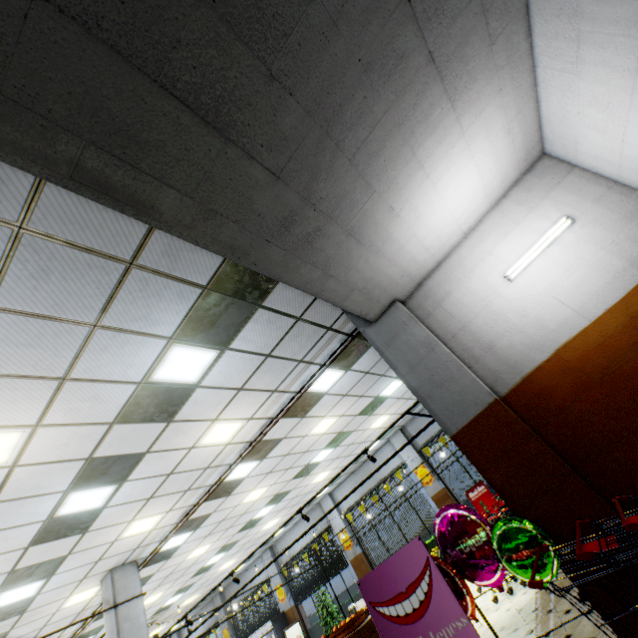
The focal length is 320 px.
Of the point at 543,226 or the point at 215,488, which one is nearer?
the point at 543,226

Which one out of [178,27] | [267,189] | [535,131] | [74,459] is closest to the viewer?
[178,27]

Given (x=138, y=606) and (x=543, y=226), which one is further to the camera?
(x=138, y=606)

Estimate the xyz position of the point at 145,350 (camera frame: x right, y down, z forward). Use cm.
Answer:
(-227, 41, 417)

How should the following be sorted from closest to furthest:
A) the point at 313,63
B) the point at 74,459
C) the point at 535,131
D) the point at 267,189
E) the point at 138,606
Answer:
the point at 313,63 < the point at 267,189 < the point at 535,131 < the point at 74,459 < the point at 138,606

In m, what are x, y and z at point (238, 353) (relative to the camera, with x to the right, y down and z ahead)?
(-1.30, 0.56, 5.18)

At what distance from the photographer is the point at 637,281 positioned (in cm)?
322

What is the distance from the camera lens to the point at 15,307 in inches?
120

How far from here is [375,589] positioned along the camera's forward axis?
10.7 feet

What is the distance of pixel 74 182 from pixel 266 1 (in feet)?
4.81

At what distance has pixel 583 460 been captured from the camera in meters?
3.18

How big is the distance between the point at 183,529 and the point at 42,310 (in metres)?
8.68

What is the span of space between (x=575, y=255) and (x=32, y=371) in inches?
245

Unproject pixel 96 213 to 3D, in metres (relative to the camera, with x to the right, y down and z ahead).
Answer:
(-2.00, -0.95, 2.87)

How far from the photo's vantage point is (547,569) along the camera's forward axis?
2646 mm

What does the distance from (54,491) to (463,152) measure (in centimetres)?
754

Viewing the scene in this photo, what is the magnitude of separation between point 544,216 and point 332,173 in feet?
9.42

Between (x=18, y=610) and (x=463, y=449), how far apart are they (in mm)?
10624

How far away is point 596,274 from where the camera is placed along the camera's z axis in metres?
3.43

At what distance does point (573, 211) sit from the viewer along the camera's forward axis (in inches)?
145

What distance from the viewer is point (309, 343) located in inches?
238

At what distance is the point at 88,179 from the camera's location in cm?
185

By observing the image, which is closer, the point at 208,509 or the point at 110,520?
the point at 110,520
